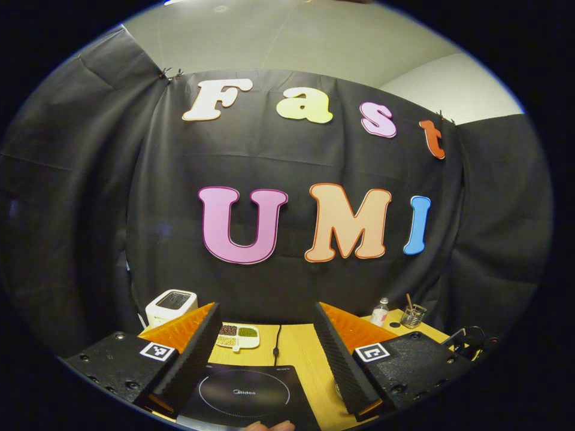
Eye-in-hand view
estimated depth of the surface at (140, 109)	50.5 centimeters
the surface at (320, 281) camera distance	66.9 centimeters
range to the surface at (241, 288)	64.0 centimeters
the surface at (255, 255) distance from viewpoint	63.9 centimeters
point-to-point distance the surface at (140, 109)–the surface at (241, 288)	95.1 centimeters
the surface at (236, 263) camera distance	63.2 centimeters
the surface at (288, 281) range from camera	65.6 centimeters
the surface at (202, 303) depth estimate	62.8 centimeters
